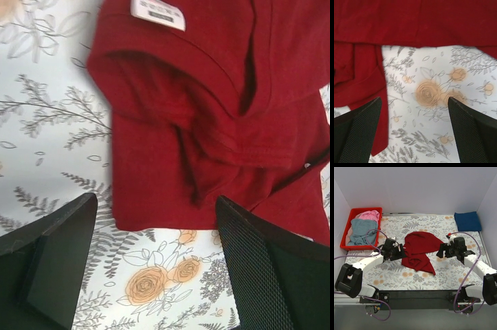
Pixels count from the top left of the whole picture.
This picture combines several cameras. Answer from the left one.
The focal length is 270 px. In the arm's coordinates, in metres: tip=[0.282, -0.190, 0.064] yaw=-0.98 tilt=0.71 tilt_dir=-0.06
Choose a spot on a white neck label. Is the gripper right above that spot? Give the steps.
White neck label: pixel (158, 12)
Where the gripper would land: (125, 176)
Error right in the image ≈ 0.002 m
Error up in the image ≈ 0.093 m
Image right, in the arm's axes = (cos(yaw), sin(yaw)) = (cos(-0.98), sin(-0.98)) = (0.557, -0.830)
Image up, in the arm's axes = (-sin(yaw), cos(yaw)) = (0.830, 0.557)
Move = error right × image right + error up × image up = 0.002 × (0.557, -0.830) + 0.093 × (0.830, 0.557) = (0.078, 0.050) m
Target = tip + move = (0.282, -0.190) + (0.078, 0.050) = (0.360, -0.140) m
Distance to move = √(0.078² + 0.050²) = 0.093 m
Lined up (within 0.02 m)? 0.093 ≥ 0.02, so no
